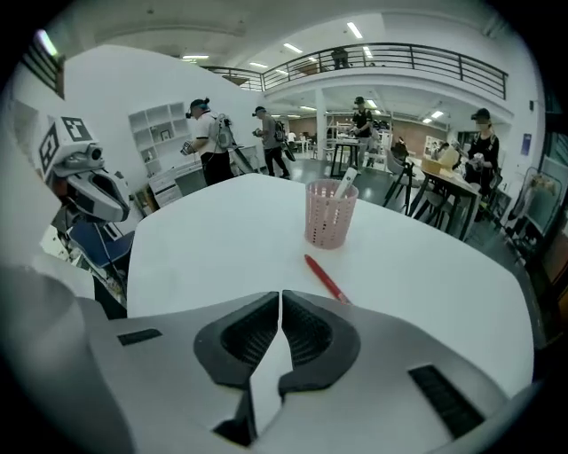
More than 50 centimeters between the camera and point (x=179, y=232)? Reply YES or NO.
NO
Find the distance between point (x=318, y=212) and the camera.
22.7 centimeters
Straight-line distance, point (x=240, y=274) to point (x=318, y=212)?
17.1 centimeters
Which is farther away in this picture, point (x=164, y=196) or point (x=193, y=270)?
point (x=164, y=196)
How far off is point (x=240, y=274) from whoever took this picture?
21.6 centimeters
